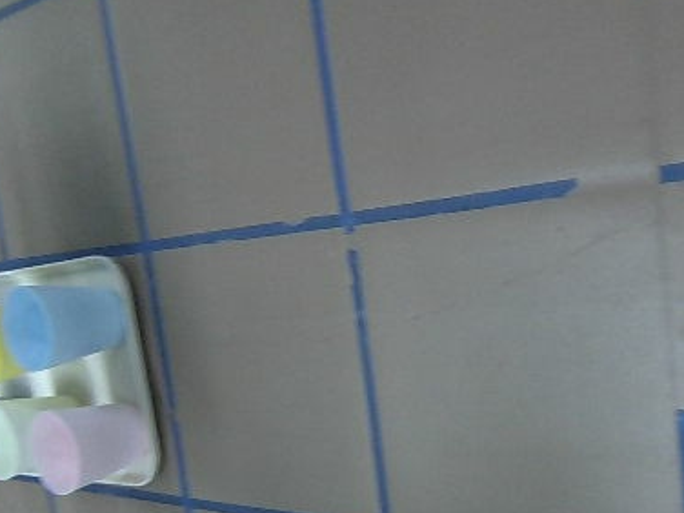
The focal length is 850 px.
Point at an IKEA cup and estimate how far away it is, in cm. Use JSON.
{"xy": [53, 322], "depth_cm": 71.6}
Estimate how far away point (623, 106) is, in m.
0.481
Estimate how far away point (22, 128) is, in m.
0.826
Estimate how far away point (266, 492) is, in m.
0.718
